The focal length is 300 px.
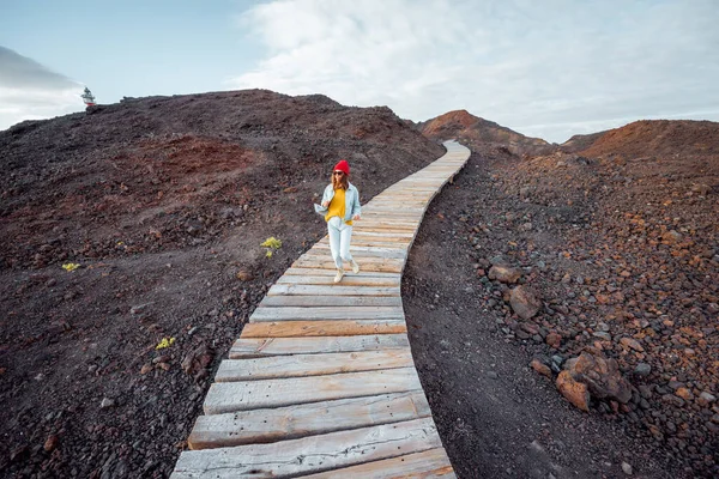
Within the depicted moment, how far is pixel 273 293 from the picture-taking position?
13.5 ft

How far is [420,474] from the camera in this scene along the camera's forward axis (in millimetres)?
2037

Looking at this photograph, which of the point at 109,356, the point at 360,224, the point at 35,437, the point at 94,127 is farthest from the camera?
the point at 94,127

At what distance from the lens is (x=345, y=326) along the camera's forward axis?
350 centimetres

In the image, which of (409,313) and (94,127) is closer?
(409,313)

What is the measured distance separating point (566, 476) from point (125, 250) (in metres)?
7.60

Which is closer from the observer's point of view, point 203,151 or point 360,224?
point 360,224

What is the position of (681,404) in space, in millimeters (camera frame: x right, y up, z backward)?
(3654, -1871, -3439)

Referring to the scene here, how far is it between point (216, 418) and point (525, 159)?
1841 centimetres

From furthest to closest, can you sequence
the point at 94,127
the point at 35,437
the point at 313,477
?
the point at 94,127 > the point at 35,437 > the point at 313,477

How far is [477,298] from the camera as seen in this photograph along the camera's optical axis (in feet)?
17.0

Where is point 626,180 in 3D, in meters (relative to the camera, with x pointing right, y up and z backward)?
(8.16, 1.81, -9.27)

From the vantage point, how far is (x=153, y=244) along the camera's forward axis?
6.24 meters

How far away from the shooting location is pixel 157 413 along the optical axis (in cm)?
304

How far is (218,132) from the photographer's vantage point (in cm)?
1417

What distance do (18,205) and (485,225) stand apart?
11.7 m

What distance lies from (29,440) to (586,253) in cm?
886

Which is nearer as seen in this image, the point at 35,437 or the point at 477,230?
the point at 35,437

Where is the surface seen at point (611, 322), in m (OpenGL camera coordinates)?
(3.91, -1.29, -4.70)

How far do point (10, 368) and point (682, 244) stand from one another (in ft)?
35.2

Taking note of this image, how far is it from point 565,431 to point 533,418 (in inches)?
11.2

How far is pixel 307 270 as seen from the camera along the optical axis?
186 inches

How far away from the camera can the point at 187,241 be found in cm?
641
